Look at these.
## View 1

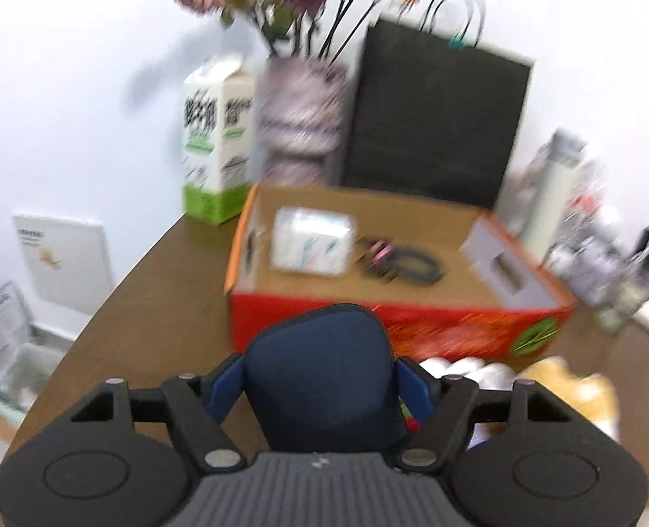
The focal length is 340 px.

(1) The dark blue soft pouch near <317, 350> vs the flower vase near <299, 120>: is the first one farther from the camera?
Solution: nope
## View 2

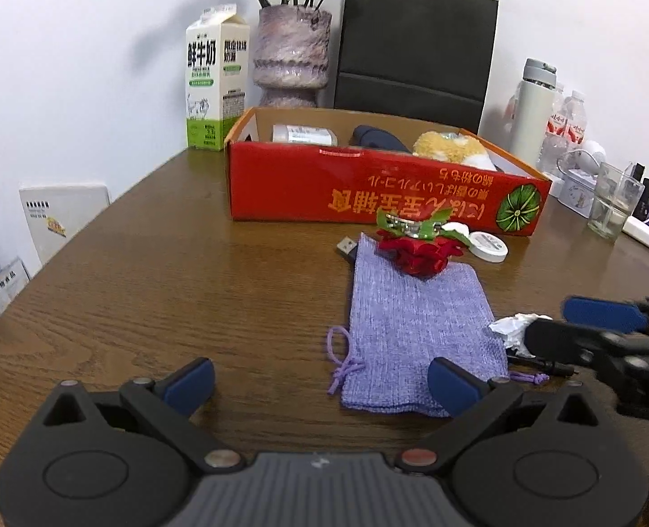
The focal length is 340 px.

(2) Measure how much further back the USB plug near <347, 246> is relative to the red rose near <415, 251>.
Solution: It's 0.037 m farther away.
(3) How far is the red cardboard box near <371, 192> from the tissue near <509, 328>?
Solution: About 0.162 m apart.
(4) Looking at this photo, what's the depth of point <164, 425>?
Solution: 0.067 m or so.
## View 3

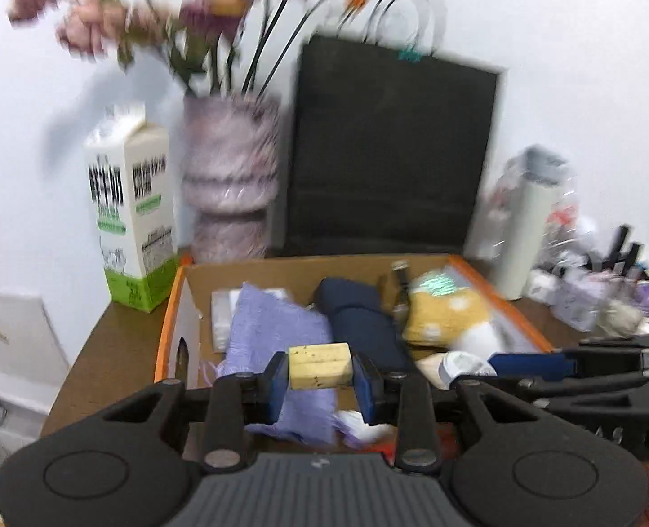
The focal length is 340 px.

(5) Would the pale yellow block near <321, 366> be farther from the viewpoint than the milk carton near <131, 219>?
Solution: nope
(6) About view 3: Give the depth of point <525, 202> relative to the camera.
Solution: Approximately 0.411 m.
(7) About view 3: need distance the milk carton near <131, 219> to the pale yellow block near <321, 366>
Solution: Best guess: 0.263 m.
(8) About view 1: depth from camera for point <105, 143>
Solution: Somewhere near 0.607 m.
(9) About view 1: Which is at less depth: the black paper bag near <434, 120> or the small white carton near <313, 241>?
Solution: Looks like the small white carton.
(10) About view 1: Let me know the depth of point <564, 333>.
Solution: Approximately 0.354 m.
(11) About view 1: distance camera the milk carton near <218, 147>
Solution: Maybe 0.396 m.
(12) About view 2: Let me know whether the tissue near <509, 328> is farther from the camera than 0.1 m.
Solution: yep
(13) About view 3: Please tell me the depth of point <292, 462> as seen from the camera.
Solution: Maybe 0.059 m.
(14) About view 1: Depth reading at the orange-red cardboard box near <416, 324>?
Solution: It's about 0.253 m away.
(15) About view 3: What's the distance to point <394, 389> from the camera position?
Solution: Roughly 0.102 m.
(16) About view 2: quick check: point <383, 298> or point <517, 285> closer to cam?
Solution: It's point <383, 298>.
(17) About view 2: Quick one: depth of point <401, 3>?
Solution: It's about 0.418 m away.
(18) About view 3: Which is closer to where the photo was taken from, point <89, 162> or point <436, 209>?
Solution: Point <89, 162> is closer.
